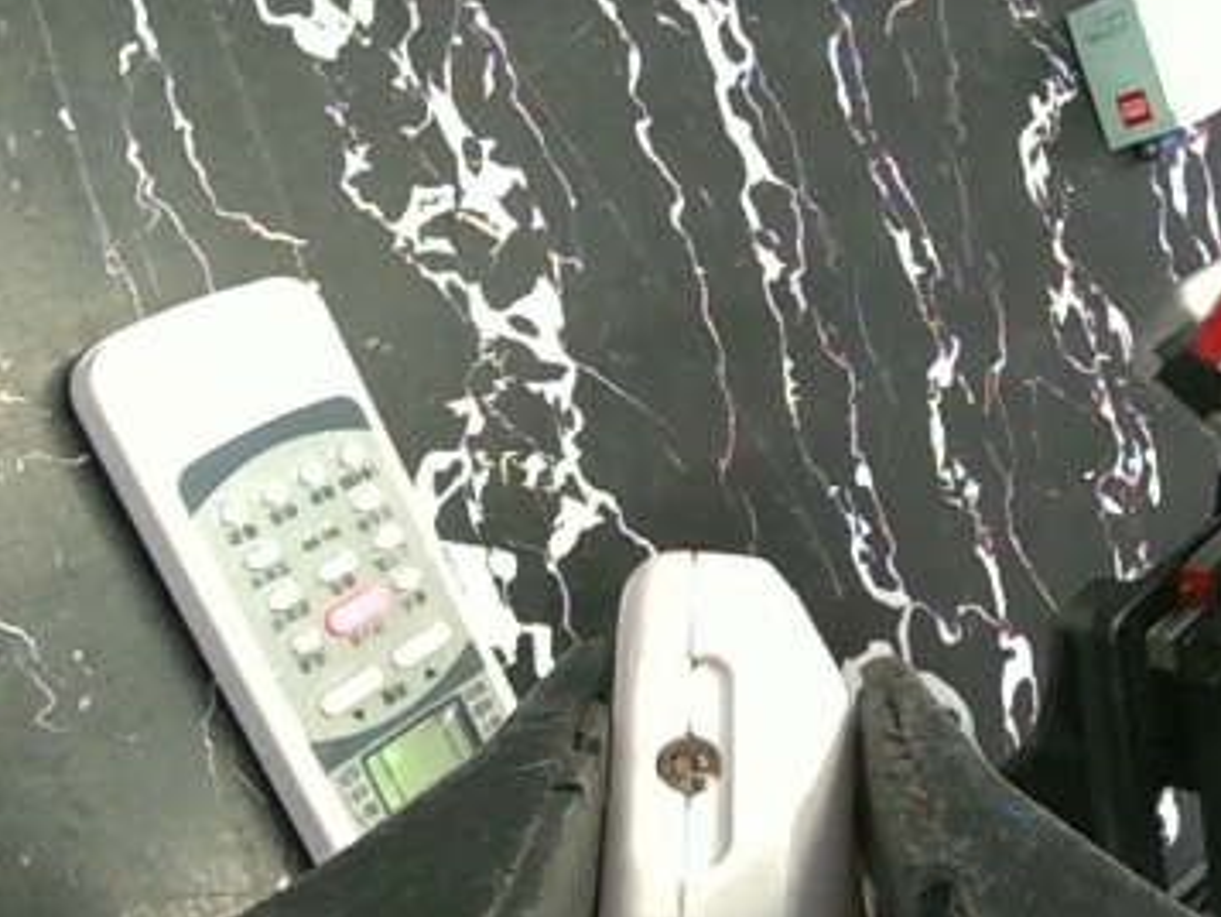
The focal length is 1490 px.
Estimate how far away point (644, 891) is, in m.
0.11
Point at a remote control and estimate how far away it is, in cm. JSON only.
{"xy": [220, 398], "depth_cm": 28.9}
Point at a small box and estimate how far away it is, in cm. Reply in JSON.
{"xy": [1178, 39], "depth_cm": 56.2}
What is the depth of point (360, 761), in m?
0.30
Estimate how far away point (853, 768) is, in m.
0.12
